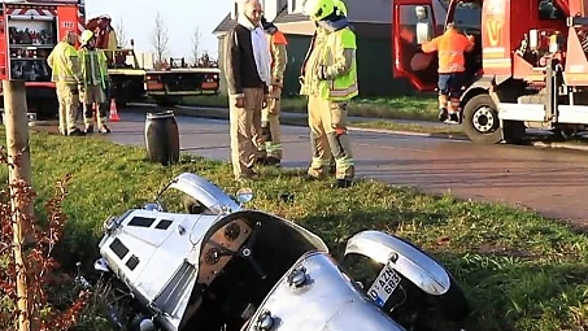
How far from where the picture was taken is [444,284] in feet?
14.1

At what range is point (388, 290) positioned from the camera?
4.43 meters

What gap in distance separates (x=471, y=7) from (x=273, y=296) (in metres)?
9.86

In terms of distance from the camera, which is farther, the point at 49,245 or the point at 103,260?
the point at 103,260

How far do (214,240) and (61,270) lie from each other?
5.90ft

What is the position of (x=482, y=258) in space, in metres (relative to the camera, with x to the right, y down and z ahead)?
(1.15, 0.57, 5.26)

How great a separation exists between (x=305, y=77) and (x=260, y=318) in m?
3.85

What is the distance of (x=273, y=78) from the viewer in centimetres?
1000

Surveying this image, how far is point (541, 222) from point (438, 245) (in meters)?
0.95

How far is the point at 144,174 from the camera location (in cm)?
875

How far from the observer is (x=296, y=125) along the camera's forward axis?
16.4 metres

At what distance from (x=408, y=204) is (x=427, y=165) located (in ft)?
10.5

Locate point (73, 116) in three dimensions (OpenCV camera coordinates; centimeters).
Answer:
(-336, -75, 1336)

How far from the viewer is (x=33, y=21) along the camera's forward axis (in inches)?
666

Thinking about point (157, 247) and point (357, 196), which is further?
point (357, 196)

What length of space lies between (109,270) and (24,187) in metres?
2.19

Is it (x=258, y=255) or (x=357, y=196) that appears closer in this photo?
(x=258, y=255)

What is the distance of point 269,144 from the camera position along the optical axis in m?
9.12

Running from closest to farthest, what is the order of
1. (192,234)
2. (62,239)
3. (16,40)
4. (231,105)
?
(192,234) → (62,239) → (231,105) → (16,40)

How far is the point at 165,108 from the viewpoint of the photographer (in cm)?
2193

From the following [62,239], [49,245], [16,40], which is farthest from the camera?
[16,40]

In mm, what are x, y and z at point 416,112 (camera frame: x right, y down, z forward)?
(2791, -1212, 19910)

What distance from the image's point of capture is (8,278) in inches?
152
